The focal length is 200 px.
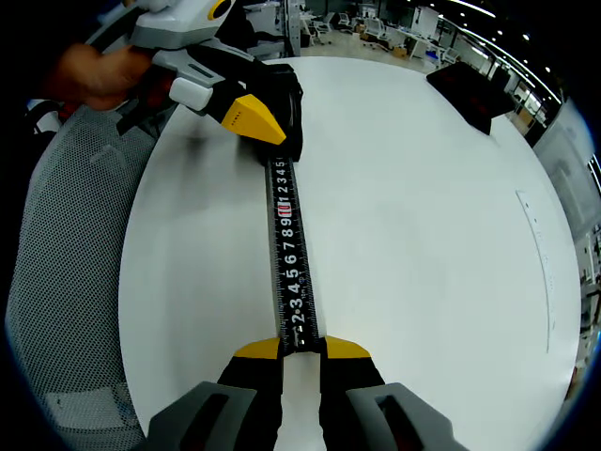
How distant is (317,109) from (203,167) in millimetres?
159

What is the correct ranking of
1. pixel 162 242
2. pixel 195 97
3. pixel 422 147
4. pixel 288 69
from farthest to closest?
pixel 422 147 → pixel 162 242 → pixel 288 69 → pixel 195 97

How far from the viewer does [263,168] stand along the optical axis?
0.18m

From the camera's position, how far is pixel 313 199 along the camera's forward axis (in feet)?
0.54

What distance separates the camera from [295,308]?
4.45 inches

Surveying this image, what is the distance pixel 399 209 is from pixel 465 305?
0.11 meters

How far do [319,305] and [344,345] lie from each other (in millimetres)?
45

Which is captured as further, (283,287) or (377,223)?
(377,223)

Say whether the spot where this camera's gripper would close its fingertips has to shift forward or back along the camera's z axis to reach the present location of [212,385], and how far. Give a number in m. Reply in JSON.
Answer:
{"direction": "back", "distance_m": 0.073}

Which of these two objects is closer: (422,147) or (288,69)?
(288,69)

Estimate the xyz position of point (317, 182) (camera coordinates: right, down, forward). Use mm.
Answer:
(13, -51, 173)

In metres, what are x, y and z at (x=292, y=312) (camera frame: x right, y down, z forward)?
(-0.006, 0.043, 0.112)

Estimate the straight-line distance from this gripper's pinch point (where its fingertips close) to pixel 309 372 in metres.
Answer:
0.03

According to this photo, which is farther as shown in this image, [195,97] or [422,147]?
[422,147]

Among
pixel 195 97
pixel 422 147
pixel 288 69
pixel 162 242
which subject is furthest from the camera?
pixel 422 147

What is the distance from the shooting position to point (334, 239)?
15.2 cm

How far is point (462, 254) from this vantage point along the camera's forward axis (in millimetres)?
143

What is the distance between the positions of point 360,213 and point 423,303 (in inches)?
3.56

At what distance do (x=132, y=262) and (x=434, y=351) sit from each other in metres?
0.29

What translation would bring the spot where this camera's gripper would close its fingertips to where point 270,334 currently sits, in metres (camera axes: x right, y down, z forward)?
(-0.026, 0.005, 0.001)

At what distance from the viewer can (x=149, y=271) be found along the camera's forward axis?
144mm

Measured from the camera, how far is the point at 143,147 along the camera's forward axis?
0.21 metres

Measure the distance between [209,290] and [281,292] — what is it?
0.06 m

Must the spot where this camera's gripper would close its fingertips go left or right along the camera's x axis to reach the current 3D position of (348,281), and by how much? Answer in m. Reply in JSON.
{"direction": "right", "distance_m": 0.029}

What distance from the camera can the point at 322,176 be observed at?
0.17m

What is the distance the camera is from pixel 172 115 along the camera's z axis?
9.83 inches

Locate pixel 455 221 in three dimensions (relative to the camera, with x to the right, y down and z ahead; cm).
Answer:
(15.3, -1.8, 15.5)
